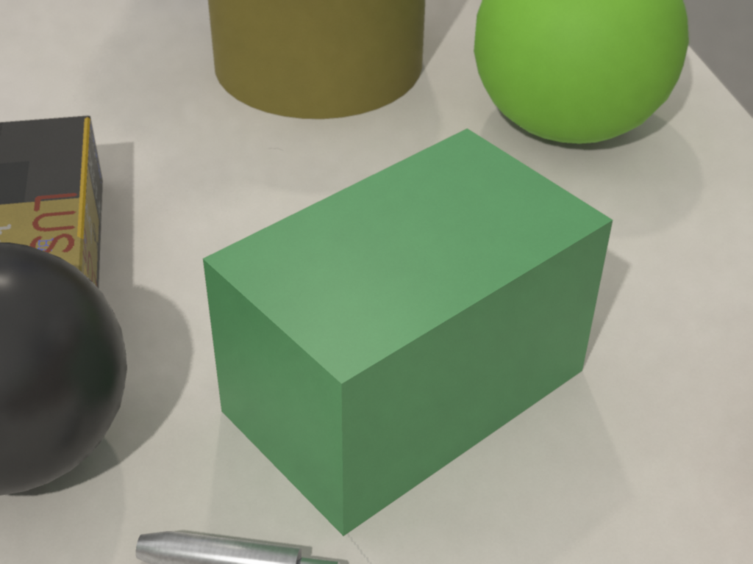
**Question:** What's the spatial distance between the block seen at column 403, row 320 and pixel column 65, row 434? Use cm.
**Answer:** Estimated: 8.9 cm.

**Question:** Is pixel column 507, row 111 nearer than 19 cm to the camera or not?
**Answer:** No

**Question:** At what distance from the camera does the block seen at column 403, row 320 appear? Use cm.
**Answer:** Approximately 26.7 cm.

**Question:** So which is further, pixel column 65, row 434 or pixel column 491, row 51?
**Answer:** Pixel column 491, row 51 is deeper.

